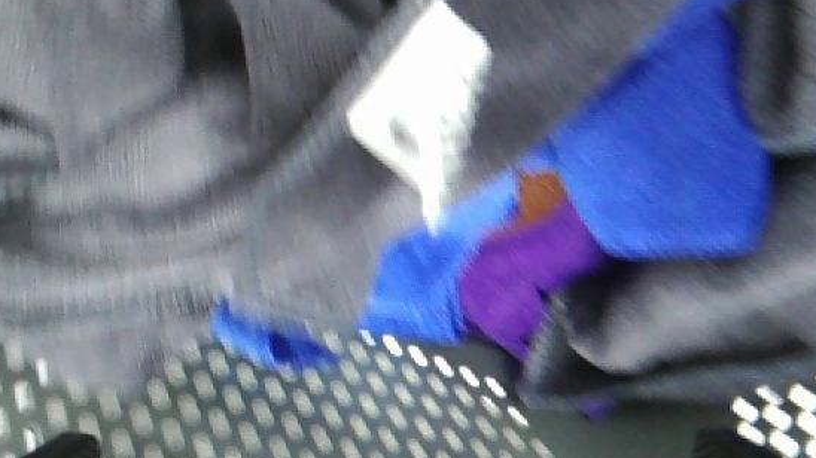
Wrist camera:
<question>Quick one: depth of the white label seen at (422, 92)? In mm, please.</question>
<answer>114 mm</answer>
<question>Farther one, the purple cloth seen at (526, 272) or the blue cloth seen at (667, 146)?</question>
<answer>The purple cloth</answer>
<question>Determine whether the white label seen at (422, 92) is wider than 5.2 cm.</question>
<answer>No</answer>
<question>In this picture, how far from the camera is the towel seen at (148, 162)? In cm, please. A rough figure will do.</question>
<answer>17 cm</answer>
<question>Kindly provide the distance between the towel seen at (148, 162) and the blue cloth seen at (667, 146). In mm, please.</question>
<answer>121 mm</answer>
